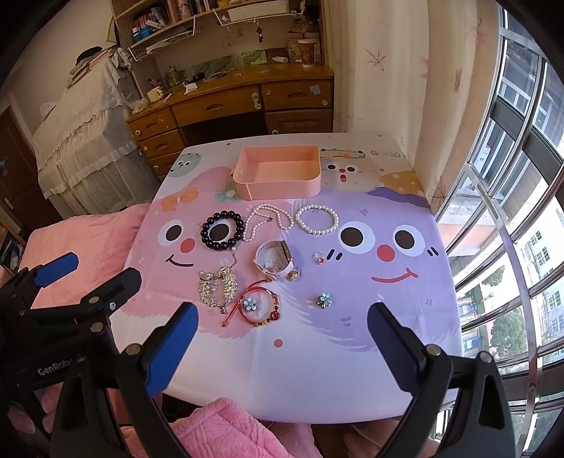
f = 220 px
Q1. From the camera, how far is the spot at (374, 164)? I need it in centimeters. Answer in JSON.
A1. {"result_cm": 45.5}

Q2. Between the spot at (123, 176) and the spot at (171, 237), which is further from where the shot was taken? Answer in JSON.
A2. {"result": "spot at (123, 176)"}

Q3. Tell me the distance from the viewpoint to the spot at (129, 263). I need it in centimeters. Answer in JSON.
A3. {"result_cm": 39.0}

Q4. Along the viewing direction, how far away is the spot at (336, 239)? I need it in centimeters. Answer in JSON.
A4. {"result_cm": 36.1}

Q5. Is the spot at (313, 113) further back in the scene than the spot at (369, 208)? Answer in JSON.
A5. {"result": true}

